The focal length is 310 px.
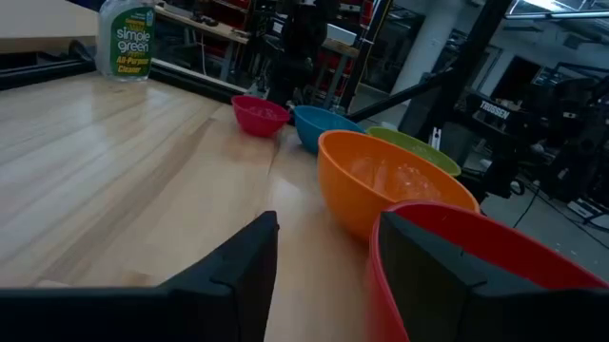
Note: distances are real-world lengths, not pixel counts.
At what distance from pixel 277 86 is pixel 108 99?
331 millimetres

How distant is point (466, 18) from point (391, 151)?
5455mm

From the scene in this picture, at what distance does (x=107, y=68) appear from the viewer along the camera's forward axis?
1.920ft

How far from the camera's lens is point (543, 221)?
344.0cm

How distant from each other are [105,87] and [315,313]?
21.46 inches

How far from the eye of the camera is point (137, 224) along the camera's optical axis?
300mm

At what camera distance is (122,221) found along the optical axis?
0.974 ft

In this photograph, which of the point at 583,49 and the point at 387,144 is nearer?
the point at 387,144

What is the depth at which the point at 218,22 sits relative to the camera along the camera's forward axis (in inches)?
116.91

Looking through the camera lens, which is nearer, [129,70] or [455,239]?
[455,239]

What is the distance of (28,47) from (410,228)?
736mm

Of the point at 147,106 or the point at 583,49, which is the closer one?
the point at 147,106

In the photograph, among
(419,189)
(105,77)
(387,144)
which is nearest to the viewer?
(419,189)

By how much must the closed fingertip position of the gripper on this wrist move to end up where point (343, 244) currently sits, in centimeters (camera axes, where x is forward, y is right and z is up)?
(28.0, 3.6, -7.0)

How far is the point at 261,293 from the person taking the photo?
3.11 inches

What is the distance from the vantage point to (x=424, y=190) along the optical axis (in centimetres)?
45.6

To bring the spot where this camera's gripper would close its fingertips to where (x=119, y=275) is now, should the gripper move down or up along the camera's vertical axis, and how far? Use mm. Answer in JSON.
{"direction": "down", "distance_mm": 63}

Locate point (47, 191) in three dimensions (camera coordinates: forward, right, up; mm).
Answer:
(297, -254, -17)

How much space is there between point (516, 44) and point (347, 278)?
19.820ft

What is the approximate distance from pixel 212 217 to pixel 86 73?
46.6cm

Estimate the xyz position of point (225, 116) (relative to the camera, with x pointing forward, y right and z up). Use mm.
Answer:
(640, -170, 120)

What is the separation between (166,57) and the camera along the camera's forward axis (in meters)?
3.482

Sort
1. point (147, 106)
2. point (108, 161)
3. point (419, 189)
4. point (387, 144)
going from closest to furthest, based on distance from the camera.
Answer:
point (108, 161) → point (419, 189) → point (387, 144) → point (147, 106)

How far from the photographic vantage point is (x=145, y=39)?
61.1 cm

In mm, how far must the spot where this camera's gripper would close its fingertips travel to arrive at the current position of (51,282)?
236

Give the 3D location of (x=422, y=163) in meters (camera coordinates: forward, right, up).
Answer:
(0.477, 0.179, 0.016)

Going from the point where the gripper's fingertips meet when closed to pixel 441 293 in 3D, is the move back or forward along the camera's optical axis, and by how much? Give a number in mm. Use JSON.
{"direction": "back", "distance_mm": 41}
